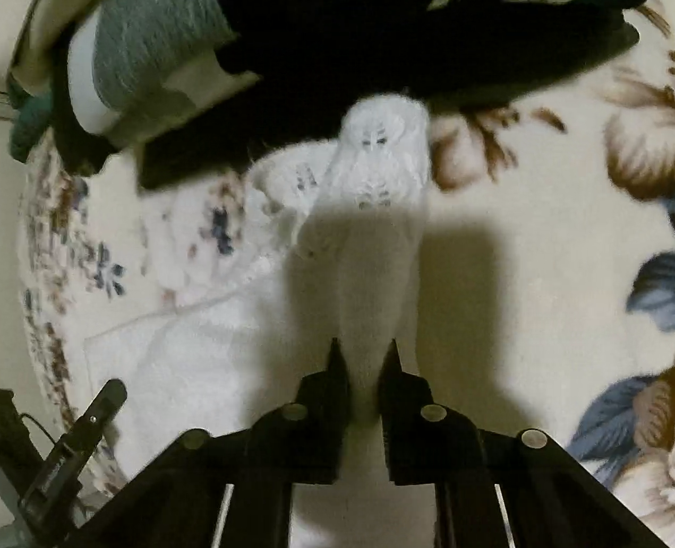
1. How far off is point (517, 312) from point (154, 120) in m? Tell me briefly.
Going straight from point (154, 120) to point (517, 312) covers 0.192 meters.
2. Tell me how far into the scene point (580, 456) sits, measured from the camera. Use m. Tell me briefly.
The distance between the lens and point (580, 456) is 0.102 meters.
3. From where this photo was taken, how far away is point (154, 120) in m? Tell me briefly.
The camera sees point (154, 120) at a depth of 0.131 meters.
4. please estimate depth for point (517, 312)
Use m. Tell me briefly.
The estimated depth of point (517, 312) from the camera is 0.121 meters.
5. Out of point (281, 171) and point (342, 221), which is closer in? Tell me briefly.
Comparing point (281, 171) and point (342, 221), the smaller distance from the camera belongs to point (342, 221).
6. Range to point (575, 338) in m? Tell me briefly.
Point (575, 338) lies at roughly 0.108 meters from the camera.
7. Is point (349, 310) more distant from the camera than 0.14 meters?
nope
